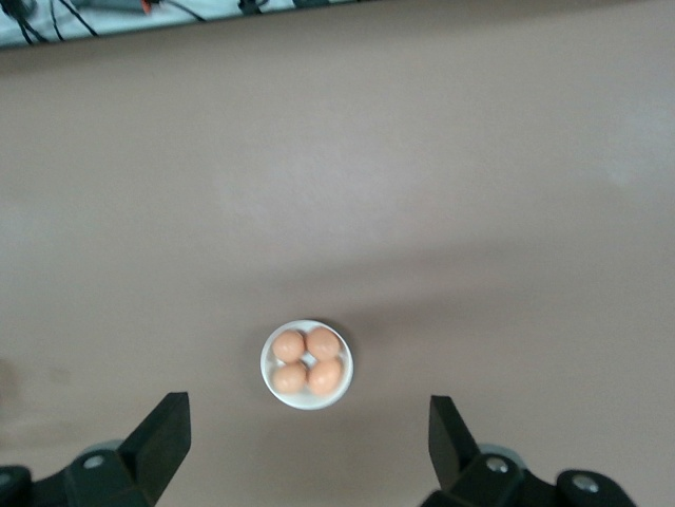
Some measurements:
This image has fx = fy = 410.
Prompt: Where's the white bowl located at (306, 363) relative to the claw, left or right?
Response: Left

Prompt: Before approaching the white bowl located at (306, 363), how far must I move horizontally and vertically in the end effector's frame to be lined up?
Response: 32 millimetres to the left; 135 millimetres down

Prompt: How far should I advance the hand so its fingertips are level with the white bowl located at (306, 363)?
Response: 386 millimetres

